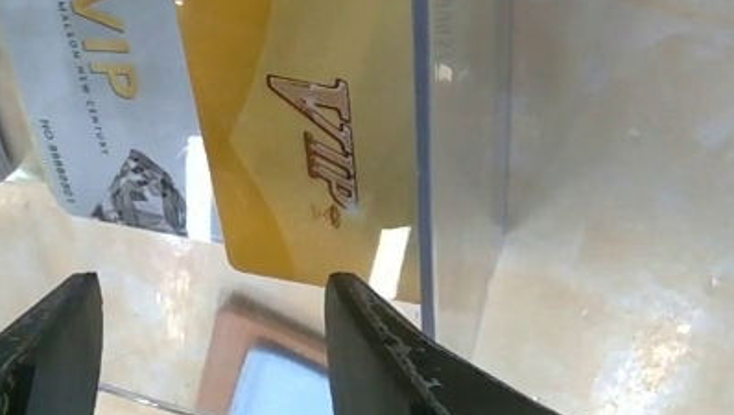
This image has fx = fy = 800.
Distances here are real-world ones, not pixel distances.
What is the Euclidean distance between the spot at pixel x=170, y=107 and the spot at pixel x=364, y=74? Roughly is fine. Spell it out. Fifty millimetres
What is the Euclidean distance between the spot at pixel x=83, y=318 and the spot at pixel x=539, y=141? Roughly is fine. Spell it out. Ninety-four millimetres
What is the Euclidean distance between the spot at pixel x=200, y=320 and the spot at pixel x=187, y=128? Roughly is fine. Spell it out. Eighty-three millimetres
What's the camera depth reading for the spot at pixel x=187, y=128? Roughly is fine. Spell it out. One hundred sixty-seven millimetres
Tell me the distance from the viewpoint to the spot at pixel x=170, y=107. Roughly is fine. Spell it out. One hundred sixty-five millimetres
Does the spot at pixel x=364, y=74 appear closer to the camera than the spot at pixel x=539, y=141 in this picture? Answer yes or no. Yes
what depth is the spot at pixel x=83, y=318 at
Roughly is fine. Spell it out. One hundred twenty-one millimetres
